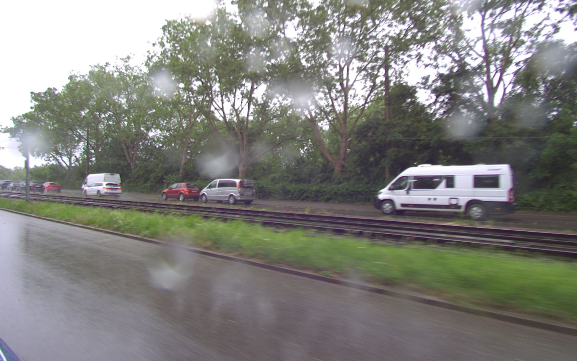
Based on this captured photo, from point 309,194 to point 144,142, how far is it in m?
32.5

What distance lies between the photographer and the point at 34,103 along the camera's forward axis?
48.0 m

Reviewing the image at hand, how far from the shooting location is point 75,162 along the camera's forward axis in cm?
6425

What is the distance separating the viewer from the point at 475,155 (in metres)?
22.8

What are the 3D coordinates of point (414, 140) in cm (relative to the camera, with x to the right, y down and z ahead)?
(875, -273, 2485)

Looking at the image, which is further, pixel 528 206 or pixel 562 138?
pixel 528 206

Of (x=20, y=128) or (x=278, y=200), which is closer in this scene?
(x=278, y=200)

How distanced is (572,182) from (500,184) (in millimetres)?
7539

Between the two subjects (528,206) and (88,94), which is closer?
(528,206)

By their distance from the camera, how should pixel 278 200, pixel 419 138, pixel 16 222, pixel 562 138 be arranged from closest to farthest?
pixel 16 222
pixel 562 138
pixel 419 138
pixel 278 200

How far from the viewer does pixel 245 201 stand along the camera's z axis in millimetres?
26460

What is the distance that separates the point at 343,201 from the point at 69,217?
1909 cm

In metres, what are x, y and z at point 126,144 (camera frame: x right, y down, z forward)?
(-24.56, -5.24, 52.26)

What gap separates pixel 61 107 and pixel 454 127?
51.4 m

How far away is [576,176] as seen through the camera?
19.8 metres

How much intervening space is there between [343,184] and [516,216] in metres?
11.6

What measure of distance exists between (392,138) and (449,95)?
14.4ft

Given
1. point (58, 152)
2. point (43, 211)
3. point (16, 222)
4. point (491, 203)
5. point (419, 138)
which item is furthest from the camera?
point (58, 152)

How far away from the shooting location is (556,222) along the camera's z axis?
646 inches

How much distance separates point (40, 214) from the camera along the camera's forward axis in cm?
1354

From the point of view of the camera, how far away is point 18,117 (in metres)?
58.2

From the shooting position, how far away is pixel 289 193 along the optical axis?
100 ft

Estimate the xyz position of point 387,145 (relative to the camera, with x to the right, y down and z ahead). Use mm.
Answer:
(7119, -2429, 25556)
